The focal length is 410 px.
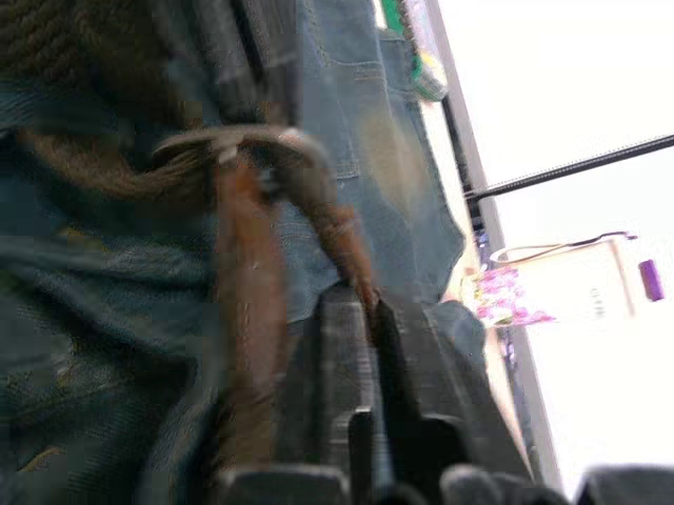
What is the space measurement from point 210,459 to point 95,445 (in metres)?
0.033

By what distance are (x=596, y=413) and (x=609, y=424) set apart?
0.065ft

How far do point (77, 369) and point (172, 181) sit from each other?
0.183ft

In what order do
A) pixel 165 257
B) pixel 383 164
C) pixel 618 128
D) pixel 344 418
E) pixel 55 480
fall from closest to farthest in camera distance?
pixel 344 418 → pixel 55 480 → pixel 165 257 → pixel 383 164 → pixel 618 128

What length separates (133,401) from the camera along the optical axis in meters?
0.116

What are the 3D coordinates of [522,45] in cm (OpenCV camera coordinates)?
(29.7, -33.9, 66.1)

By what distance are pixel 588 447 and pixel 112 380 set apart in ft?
2.234

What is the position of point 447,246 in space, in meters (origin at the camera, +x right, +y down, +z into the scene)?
(0.107, -0.008, 0.410)

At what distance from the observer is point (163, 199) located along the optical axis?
118mm

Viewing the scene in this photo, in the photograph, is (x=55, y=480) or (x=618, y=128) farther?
(x=618, y=128)

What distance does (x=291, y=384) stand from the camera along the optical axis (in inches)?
2.55

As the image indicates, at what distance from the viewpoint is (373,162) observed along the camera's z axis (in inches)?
12.53

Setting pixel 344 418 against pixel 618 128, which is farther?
pixel 618 128

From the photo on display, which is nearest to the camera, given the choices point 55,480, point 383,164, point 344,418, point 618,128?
point 344,418

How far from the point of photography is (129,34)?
109mm

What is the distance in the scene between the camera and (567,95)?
0.637 metres

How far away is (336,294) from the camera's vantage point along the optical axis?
87mm

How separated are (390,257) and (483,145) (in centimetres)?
45.8

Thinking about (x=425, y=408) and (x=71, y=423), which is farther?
(x=71, y=423)

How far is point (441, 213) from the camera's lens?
1.382 ft

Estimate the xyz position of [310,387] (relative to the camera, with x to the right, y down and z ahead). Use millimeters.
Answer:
(-4, 20, 63)

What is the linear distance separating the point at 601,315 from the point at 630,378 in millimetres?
258

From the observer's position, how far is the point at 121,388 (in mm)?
115
